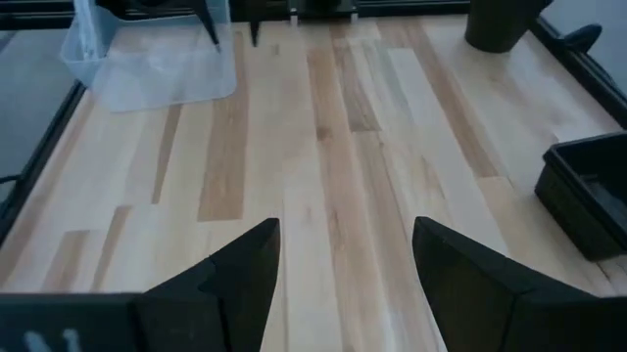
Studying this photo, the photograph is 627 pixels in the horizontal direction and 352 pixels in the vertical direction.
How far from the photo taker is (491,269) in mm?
69

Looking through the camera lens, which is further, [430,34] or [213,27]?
[430,34]

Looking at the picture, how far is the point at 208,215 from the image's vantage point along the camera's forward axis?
332mm

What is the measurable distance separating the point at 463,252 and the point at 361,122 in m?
0.356

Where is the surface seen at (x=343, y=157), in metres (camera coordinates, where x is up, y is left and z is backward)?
(0.024, -0.033, -0.383)

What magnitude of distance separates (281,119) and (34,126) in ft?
1.067

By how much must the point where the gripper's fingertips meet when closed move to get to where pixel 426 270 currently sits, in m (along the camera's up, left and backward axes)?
(-0.009, -0.023, 0.015)

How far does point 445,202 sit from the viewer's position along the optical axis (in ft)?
1.132

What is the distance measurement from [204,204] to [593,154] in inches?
16.31

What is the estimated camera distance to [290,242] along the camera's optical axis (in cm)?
31.5

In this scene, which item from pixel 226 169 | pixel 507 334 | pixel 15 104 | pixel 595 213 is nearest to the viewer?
pixel 507 334

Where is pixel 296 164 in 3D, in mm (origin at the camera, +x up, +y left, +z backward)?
(15, 23, -375)

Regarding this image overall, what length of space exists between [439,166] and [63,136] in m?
0.472

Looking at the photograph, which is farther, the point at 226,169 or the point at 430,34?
the point at 430,34

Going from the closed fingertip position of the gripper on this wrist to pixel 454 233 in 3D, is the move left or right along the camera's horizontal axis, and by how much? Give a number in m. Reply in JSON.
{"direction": "right", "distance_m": 0.030}

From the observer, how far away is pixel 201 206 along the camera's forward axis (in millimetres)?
339

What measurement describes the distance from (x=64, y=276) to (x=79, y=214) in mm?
68

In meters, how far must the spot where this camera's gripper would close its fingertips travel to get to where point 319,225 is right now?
0.219

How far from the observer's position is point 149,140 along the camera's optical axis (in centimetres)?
39.9

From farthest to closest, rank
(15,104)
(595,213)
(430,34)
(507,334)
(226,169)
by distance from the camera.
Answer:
(430,34), (15,104), (226,169), (595,213), (507,334)

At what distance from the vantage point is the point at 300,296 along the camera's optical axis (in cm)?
28.2

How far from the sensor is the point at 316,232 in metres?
0.321

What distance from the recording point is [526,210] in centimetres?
34.0

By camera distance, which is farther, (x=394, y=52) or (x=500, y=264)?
(x=394, y=52)

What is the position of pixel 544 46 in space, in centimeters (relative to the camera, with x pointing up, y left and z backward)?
(22.8, -39.6, -54.5)

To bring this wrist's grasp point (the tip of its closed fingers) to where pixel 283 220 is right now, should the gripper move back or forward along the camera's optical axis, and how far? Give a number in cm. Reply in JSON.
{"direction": "forward", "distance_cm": 22.1}

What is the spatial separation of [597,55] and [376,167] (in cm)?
44.2
